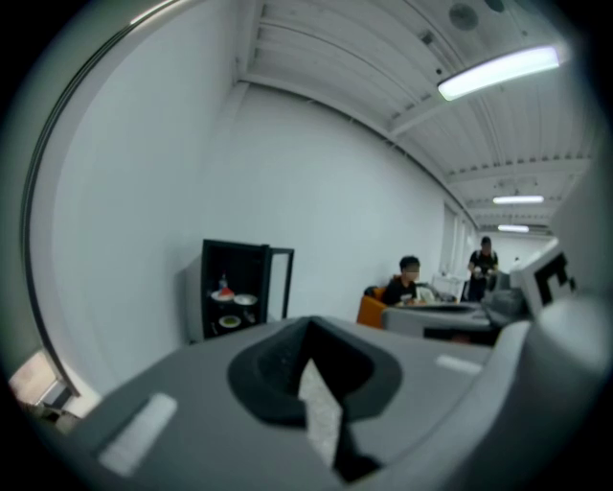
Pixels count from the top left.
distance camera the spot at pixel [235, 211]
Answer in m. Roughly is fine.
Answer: 1.1 m
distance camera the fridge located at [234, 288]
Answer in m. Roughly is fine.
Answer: 1.0 m
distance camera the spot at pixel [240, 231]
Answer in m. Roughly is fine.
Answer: 1.1 m
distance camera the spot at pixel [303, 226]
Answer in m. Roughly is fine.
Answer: 1.3 m
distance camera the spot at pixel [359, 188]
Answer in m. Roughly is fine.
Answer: 1.5 m
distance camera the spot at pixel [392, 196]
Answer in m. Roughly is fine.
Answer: 1.8 m
